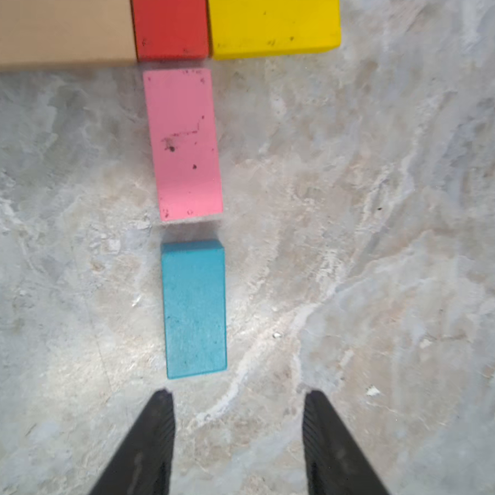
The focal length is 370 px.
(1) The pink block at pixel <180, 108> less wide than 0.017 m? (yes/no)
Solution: No.
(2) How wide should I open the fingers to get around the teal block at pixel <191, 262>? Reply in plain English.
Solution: The true width of the teal block at pixel <191, 262> is 0.029 m.
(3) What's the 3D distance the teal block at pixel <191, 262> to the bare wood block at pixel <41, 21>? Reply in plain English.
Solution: distance from the teal block at pixel <191, 262> to the bare wood block at pixel <41, 21> is roughly 0.109 m
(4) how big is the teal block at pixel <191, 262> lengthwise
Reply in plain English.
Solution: The actual length of the teal block at pixel <191, 262> is close to 0.061 m.
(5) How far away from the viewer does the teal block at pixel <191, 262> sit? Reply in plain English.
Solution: From the viewpoint of this photo, the teal block at pixel <191, 262> is 0.170 m away.
